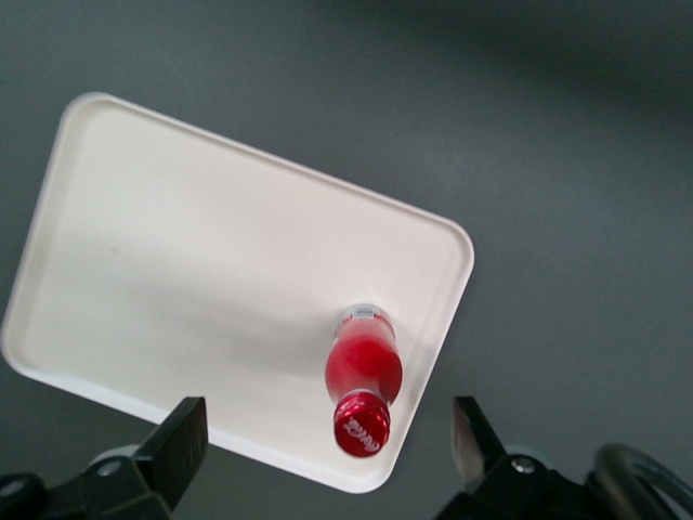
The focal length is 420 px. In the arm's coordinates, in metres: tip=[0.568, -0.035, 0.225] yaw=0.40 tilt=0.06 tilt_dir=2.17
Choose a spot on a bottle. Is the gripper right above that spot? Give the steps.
Bottle: at (364, 379)
Going straight down, the gripper lands at: (344, 302)
Gap right in the image ~ 0.015 m
Gap up in the image ~ -0.018 m
Image right, in the arm's axes = (cos(yaw), sin(yaw)) = (cos(0.40), sin(0.40)) = (0.921, 0.389)
Image up, in the arm's axes = (-sin(yaw), cos(yaw)) = (-0.389, 0.921)
Move = gap right * image right + gap up * image up = 0.015 * (0.921, 0.389) + (-0.018) * (-0.389, 0.921) = (0.021, -0.011) m
Target = tip + move = (0.568, -0.035) + (0.021, -0.011) = (0.589, -0.046) m
Length of the move = sqrt(0.021**2 + (-0.011)**2) = 0.024 m
Lined up (within 0.02 m)? 0.024 >= 0.02, so no
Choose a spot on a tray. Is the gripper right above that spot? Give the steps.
Tray: at (162, 282)
Going straight down, the gripper lands at: (344, 302)
Gap right in the image ~ -0.162 m
Gap up in the image ~ 0.021 m
Image right, in the arm's axes = (cos(yaw), sin(yaw)) = (cos(0.40), sin(0.40)) = (0.921, 0.389)
Image up, in the arm's axes = (-sin(yaw), cos(yaw)) = (-0.389, 0.921)
Move = gap right * image right + gap up * image up = -0.162 * (0.921, 0.389) + 0.021 * (-0.389, 0.921) = (-0.157, -0.044) m
Target = tip + move = (0.568, -0.035) + (-0.157, -0.044) = (0.411, -0.079) m
Length of the move = sqrt((-0.157)**2 + (-0.044)**2) = 0.163 m
Lined up (within 0.02 m)? 0.163 >= 0.02, so no
